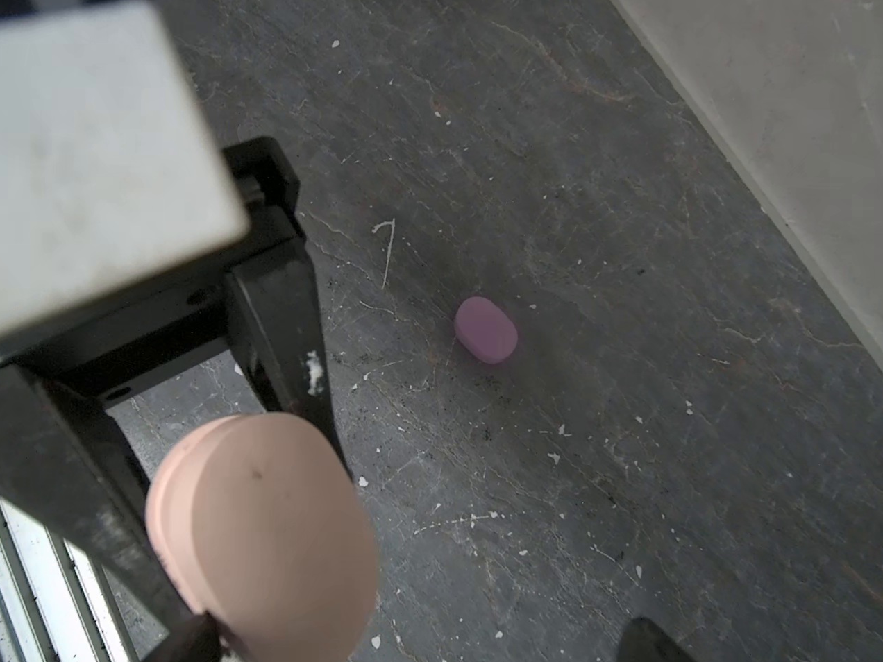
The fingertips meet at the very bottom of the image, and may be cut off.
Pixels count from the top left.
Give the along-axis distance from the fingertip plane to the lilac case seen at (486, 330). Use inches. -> 12.4 in
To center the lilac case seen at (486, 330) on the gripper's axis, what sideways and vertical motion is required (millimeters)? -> 48 mm right, 62 mm down
